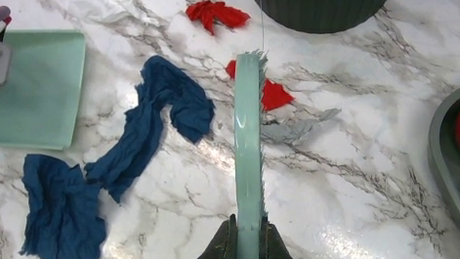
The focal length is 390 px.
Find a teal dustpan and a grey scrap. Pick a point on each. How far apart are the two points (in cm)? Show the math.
Teal dustpan: pixel (31, 113), depth ~ 45.0 cm
Grey scrap: pixel (276, 133), depth ~ 41.4 cm
Gap across the image ~ 29.1 cm
Depth gap = 45.0 - 41.4 = 3.6 cm
Straight-line distance = sqrt(gap across the image**2 + depth gap**2) = sqrt(29.1**2 + 3.6**2) = 29.3 cm
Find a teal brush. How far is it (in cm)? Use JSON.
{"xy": [255, 69], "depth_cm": 15.3}
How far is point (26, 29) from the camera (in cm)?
47.0
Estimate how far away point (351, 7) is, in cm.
39.6
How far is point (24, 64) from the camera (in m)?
0.462
